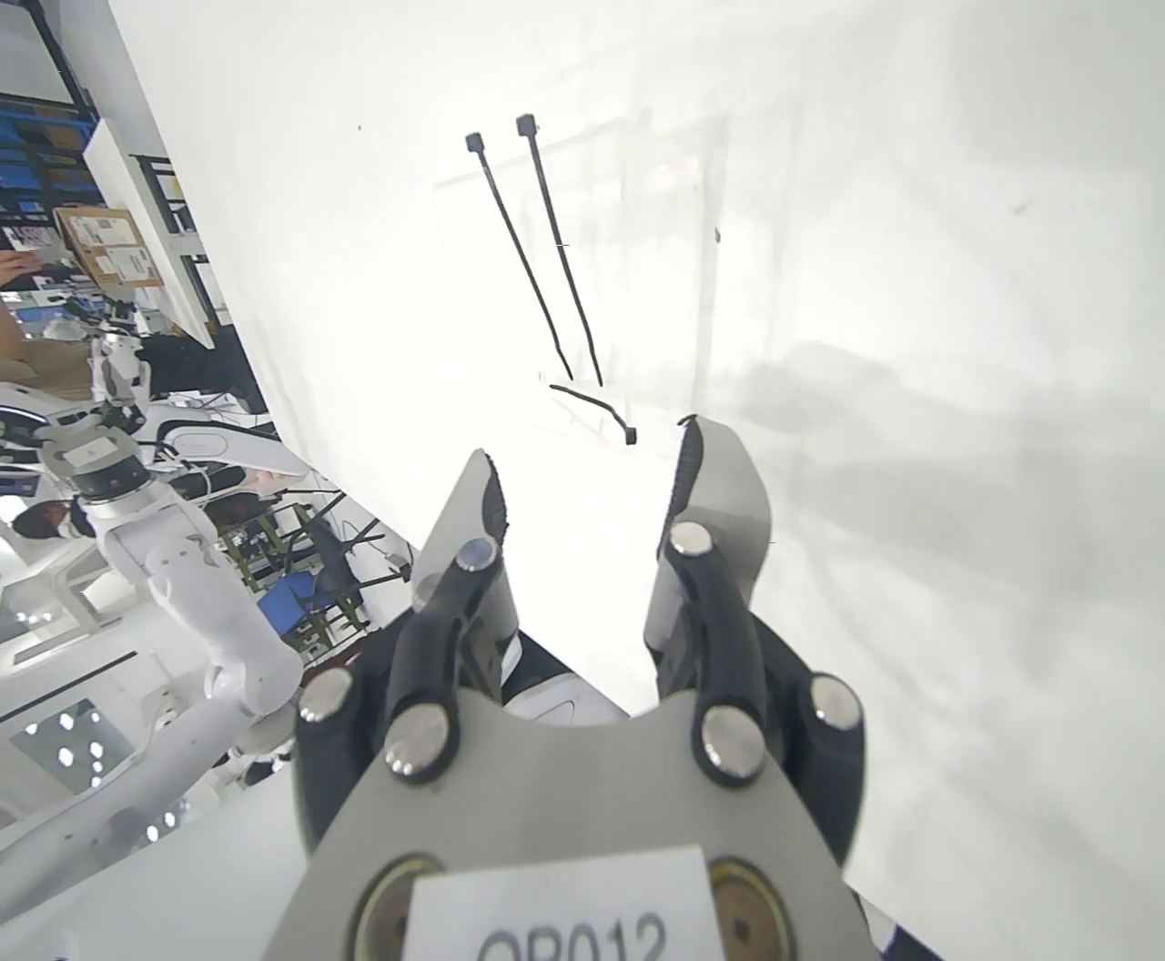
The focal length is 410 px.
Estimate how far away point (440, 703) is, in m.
0.061
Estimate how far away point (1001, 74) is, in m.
0.082
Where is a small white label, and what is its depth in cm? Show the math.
Pixel: (624, 905)
Endpoints: (411, 903), (712, 903)
Apparent size = 712 - 411 = 301 px
Physical size ~ 3.2 cm
Distance from the camera = focal length * physical size / apparent size = 410 * 3.2 / 301 = 4.4 cm
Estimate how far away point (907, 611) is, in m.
0.132
